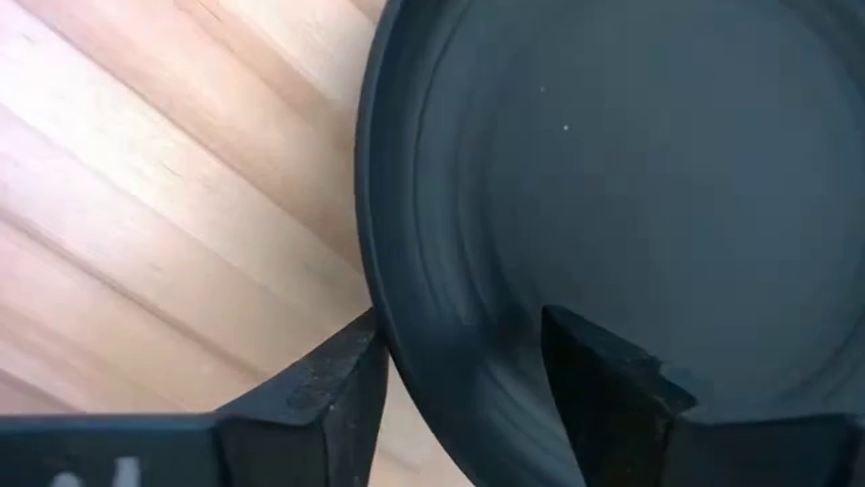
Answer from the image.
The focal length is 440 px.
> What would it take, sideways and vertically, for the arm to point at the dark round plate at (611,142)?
4.2 cm to the right, then 4.0 cm up.
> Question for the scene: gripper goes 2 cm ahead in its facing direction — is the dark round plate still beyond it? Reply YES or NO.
YES.
